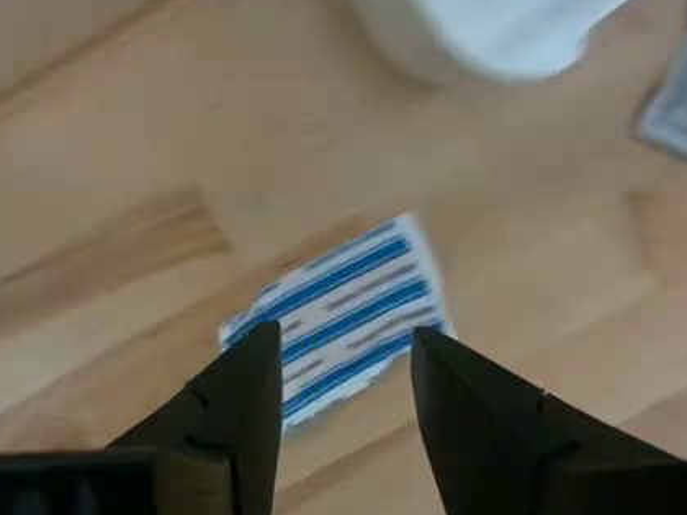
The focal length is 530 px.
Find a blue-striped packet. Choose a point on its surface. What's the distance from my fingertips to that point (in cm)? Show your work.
Where the fingertips would meet: at (354, 347), depth ≈ 11.0 cm
Blue-striped packet: at (350, 304), depth ≈ 20.3 cm
Ahead = object depth - fingertip depth = 20.3 - 11.0 = 9.3 cm
Right of the fingertips ≈ 0.7 cm
Down from the fingertips ≈ 0.0 cm
Total distance = √(ahead² + right² + down²) = √(9.3² + 0.7² + 0.0²) = 9.3 cm
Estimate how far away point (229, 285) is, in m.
0.204
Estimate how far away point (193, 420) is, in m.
0.066
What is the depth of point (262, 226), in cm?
20.0
